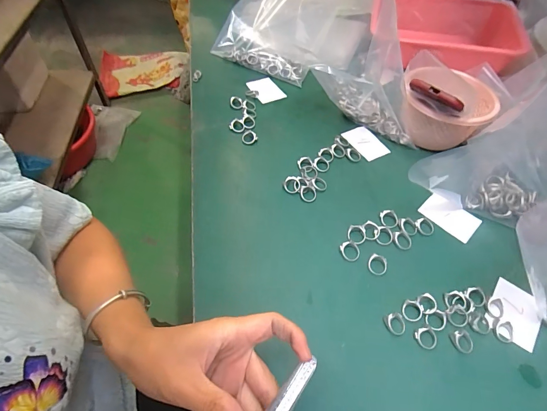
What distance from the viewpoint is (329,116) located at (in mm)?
598

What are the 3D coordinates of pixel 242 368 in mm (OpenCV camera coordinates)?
(-22, 117, 233)

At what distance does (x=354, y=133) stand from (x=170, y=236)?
3.186 ft

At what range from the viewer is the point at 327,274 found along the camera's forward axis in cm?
39.9

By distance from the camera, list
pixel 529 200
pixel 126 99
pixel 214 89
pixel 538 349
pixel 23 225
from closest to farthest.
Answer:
pixel 23 225 → pixel 538 349 → pixel 529 200 → pixel 214 89 → pixel 126 99

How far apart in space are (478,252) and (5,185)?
20.40 inches

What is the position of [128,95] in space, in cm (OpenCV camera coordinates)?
(-80.1, -60.9, 180.0)

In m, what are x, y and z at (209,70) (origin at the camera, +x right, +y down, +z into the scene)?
(-0.134, -0.284, 0.684)

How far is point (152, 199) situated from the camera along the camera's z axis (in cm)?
136.8

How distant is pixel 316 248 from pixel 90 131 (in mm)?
1409

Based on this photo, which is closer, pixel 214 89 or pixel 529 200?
pixel 529 200

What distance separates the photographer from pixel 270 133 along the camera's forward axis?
1.847 feet

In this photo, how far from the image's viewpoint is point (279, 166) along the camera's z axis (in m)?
0.511

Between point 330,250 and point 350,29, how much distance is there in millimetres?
629

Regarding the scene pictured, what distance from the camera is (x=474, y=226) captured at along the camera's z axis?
0.468 meters

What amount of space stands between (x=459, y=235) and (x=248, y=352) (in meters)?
0.363

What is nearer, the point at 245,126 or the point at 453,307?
the point at 453,307

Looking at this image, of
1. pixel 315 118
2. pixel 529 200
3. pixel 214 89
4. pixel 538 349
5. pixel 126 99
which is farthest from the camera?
pixel 126 99

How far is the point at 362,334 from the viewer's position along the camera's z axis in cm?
36.0

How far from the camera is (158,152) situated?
156.2 centimetres

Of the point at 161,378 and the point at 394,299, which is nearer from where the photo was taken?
the point at 161,378

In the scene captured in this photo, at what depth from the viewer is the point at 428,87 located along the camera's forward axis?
1.547 feet

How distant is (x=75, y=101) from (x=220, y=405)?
1523mm
